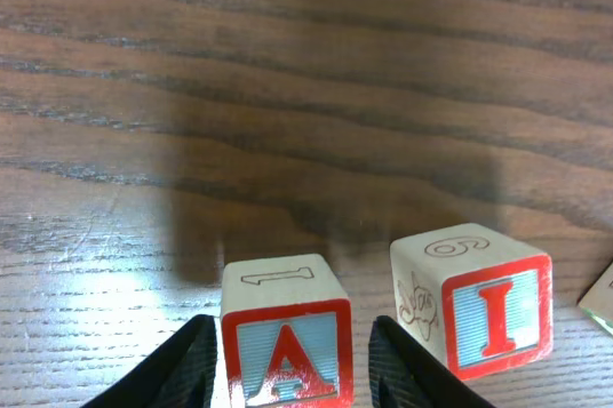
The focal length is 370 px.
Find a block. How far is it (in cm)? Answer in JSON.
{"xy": [471, 274], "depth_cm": 8.8}
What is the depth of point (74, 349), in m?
0.11
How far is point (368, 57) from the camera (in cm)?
10.4
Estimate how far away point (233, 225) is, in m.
0.11
